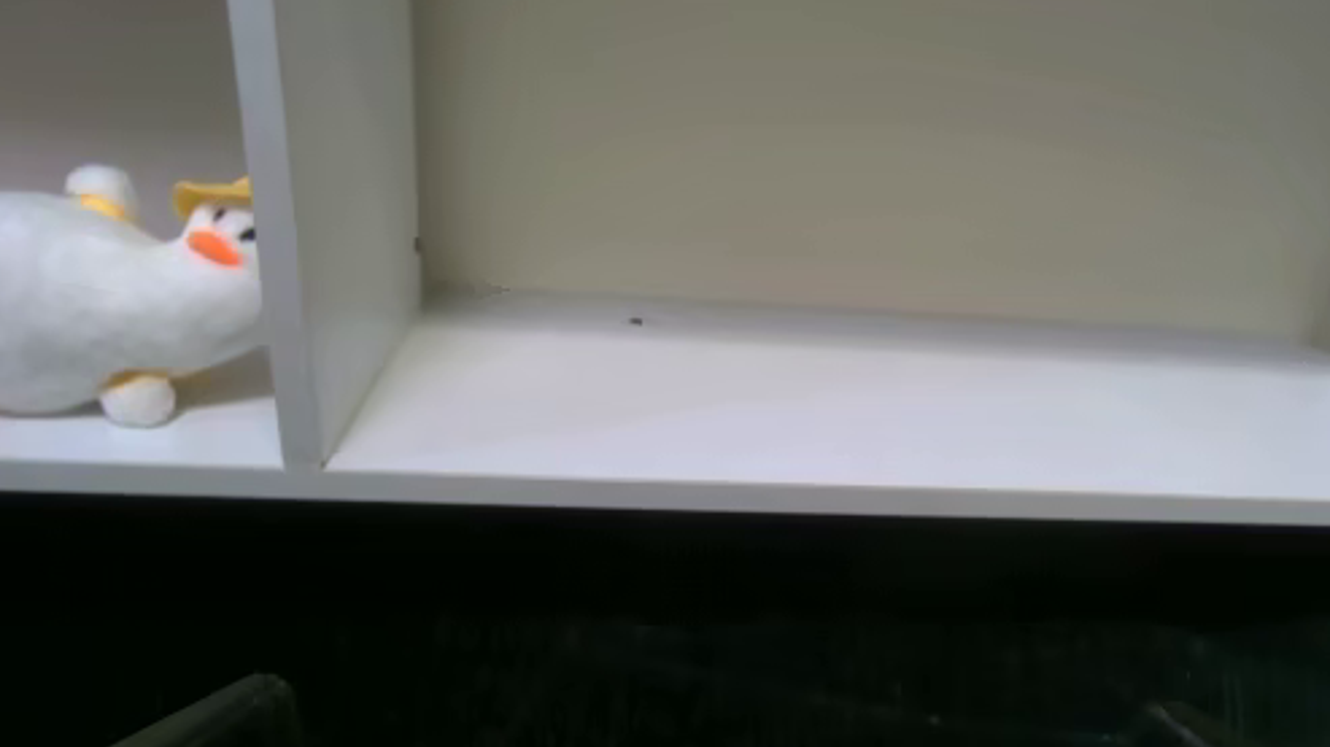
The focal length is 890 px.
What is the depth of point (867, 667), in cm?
37.7
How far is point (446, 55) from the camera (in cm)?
42.7
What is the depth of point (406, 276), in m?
0.42
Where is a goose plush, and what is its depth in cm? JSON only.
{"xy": [76, 311], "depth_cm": 28.8}
